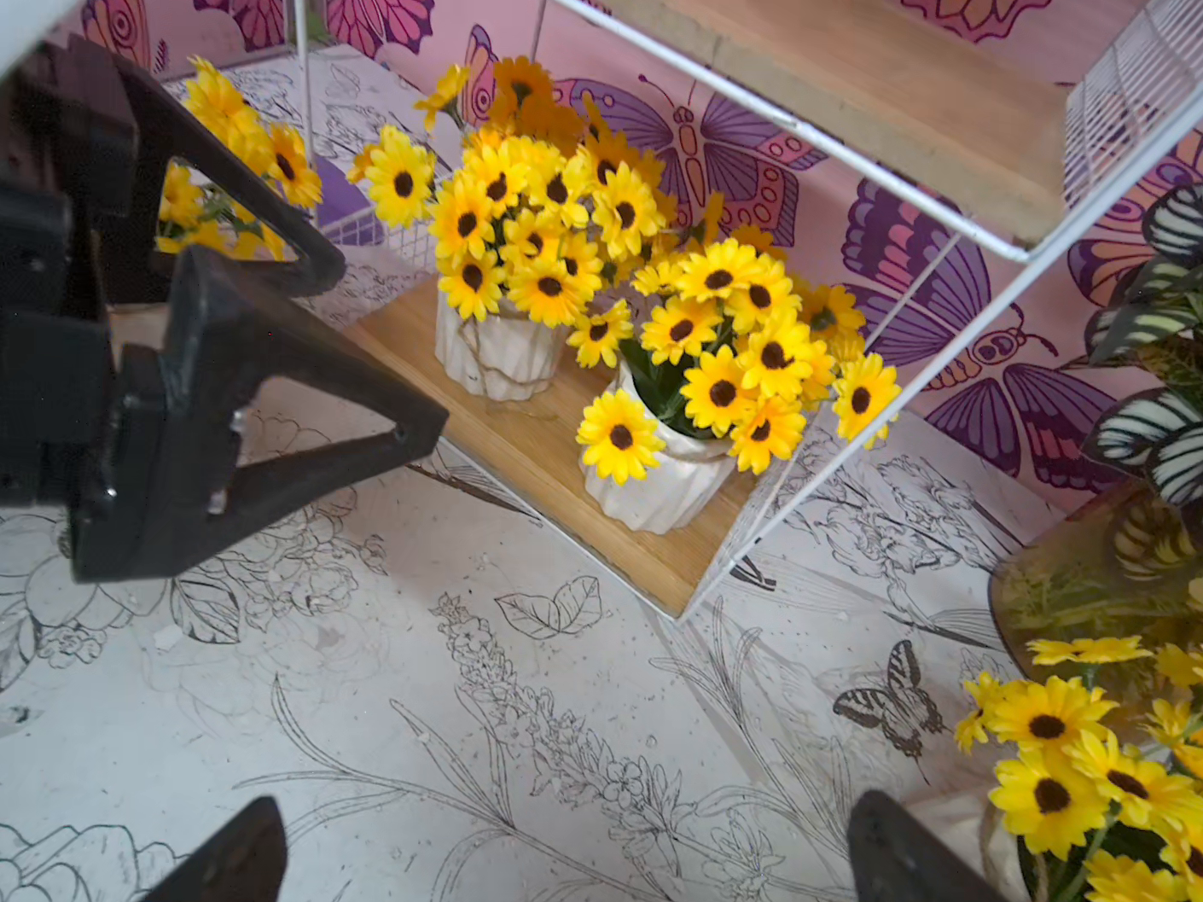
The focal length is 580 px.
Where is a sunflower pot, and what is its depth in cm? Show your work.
Pixel: (499, 356)
Edges: (436, 336), (554, 373)
Size in the image = √((554 - 436)² + (373 - 336)²) = 124 px
True size ≈ 8.1 cm
Depth = focal length × true size / size in the image = 580 × 8.1 / 124 = 37.9 cm
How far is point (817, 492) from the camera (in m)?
0.459
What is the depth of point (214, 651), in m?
0.277
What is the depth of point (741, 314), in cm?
24.8
